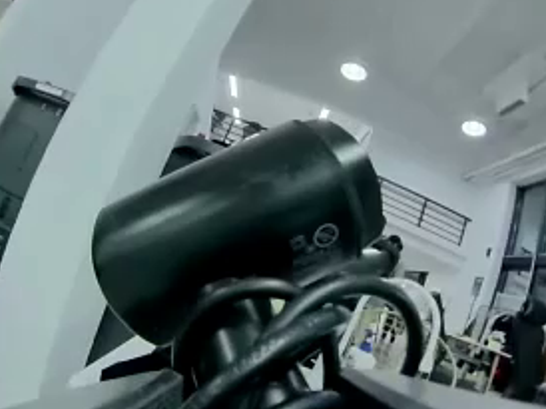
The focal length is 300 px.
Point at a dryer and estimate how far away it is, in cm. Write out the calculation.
Location: (244, 210)
Edge pixels: (100, 288), (371, 165)
Size in pixels = √((371 - 100)² + (288 - 165)²) = 298 px
Real size ≈ 11.1 cm
Distance from the camera = focal length · real size / size in pixels = 300 · 11.1 / 298 = 11.2 cm
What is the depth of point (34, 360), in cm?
58.6
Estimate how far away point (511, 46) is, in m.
3.483
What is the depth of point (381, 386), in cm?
7.2
